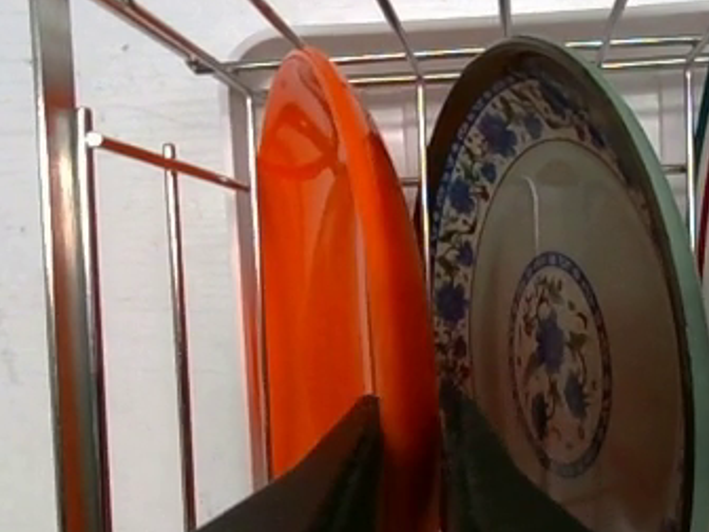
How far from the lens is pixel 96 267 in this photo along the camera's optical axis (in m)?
0.170

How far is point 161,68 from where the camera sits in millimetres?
315

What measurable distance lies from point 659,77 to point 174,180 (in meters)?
0.163

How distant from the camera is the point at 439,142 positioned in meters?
0.230

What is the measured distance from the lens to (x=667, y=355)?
0.461ft

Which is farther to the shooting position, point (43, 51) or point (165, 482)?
point (165, 482)

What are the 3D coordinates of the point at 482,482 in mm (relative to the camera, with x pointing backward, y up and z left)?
(-98, -26, -16)

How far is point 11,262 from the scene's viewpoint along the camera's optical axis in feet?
1.068

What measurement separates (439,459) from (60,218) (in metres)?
0.087

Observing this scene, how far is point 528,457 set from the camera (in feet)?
0.687

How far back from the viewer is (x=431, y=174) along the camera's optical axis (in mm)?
238

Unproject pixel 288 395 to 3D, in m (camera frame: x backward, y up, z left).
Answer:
(-0.198, -0.031, 0.015)

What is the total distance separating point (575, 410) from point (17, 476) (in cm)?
23.1

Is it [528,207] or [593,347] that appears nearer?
[593,347]

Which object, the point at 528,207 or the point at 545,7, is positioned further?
the point at 545,7

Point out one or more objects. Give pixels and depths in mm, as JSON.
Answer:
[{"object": "blue-patterned plate", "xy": [568, 357], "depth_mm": 186}, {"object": "orange plate", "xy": [315, 336], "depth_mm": 187}]

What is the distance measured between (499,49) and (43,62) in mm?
93

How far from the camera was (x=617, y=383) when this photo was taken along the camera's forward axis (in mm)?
164
